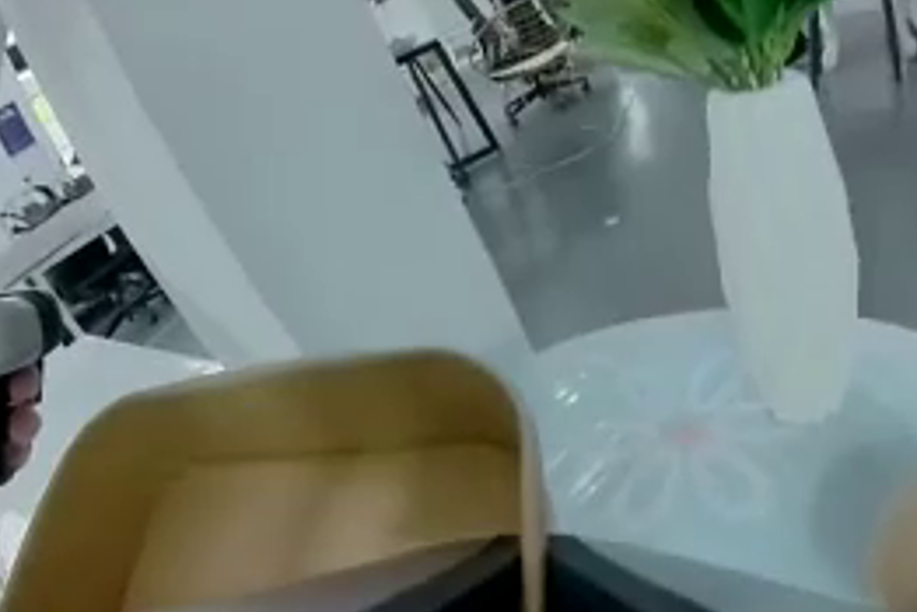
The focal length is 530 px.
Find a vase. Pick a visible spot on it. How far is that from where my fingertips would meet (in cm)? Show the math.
Where the fingertips would meet: pixel (504, 526), depth ≈ 10.7 cm
Vase: pixel (778, 183), depth ≈ 23.2 cm
Forward = object depth - fingertip depth = 23.2 - 10.7 = 12.5 cm
Right of the fingertips ≈ 11.9 cm
Down from the fingertips ≈ -9.7 cm
Distance = √(forward² + right² + down²) = √(12.5² + 11.9² + (-9.7)²) = 19.8 cm
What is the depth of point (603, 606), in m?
0.071
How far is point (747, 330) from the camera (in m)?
0.299
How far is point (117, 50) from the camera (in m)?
0.286
